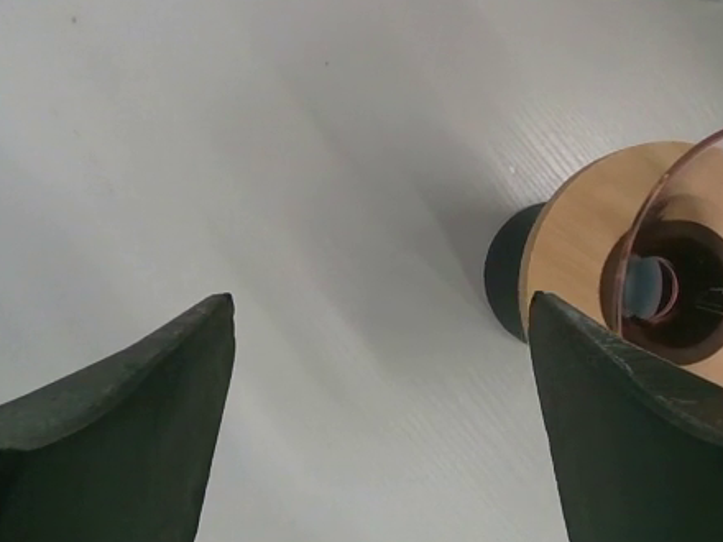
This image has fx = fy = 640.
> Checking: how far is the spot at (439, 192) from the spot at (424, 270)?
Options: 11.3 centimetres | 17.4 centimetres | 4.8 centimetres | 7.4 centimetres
4.8 centimetres
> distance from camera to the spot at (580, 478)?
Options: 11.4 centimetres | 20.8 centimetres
11.4 centimetres
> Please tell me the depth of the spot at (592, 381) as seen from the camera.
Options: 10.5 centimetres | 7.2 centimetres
10.5 centimetres
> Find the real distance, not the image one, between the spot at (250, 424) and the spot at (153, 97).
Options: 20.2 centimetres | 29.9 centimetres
20.2 centimetres
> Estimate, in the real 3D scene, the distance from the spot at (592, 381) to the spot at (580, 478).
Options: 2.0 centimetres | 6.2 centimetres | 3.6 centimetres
2.0 centimetres
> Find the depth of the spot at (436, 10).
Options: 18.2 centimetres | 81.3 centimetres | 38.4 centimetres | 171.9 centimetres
38.4 centimetres
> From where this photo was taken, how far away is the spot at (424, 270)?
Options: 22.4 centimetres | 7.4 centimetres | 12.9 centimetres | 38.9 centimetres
38.9 centimetres
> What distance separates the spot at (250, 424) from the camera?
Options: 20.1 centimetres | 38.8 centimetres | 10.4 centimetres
38.8 centimetres
